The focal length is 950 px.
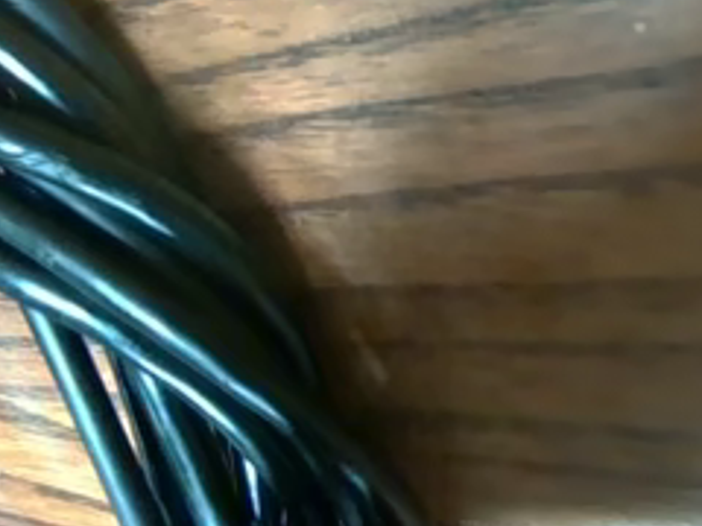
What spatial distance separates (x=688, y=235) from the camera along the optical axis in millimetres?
71

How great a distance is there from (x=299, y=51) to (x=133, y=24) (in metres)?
0.017

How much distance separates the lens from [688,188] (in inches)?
2.72

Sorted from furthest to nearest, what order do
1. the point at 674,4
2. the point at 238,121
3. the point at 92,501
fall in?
the point at 92,501 > the point at 238,121 > the point at 674,4

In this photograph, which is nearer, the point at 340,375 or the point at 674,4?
the point at 674,4

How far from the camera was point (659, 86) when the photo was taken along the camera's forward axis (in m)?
0.066

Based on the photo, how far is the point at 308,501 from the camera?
94 millimetres

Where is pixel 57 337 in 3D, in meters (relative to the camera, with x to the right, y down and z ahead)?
(-0.030, 0.008, 0.098)

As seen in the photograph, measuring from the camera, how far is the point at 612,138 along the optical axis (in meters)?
0.070

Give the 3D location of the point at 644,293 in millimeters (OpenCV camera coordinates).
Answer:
(23, 2, 75)

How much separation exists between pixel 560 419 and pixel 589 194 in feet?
0.075

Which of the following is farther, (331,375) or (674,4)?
(331,375)

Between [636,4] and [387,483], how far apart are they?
0.166 ft

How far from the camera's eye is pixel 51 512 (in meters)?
0.136

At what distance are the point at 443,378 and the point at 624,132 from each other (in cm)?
3.1

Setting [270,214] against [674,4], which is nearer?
[674,4]

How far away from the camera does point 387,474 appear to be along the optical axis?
0.305ft

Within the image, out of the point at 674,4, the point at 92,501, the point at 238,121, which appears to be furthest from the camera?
the point at 92,501

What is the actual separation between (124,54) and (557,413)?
0.168ft

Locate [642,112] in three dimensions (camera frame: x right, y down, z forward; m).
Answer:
(0.021, -0.011, 0.068)

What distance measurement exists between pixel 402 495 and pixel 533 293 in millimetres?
26

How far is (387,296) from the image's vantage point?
0.286 feet

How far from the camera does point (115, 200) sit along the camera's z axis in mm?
83
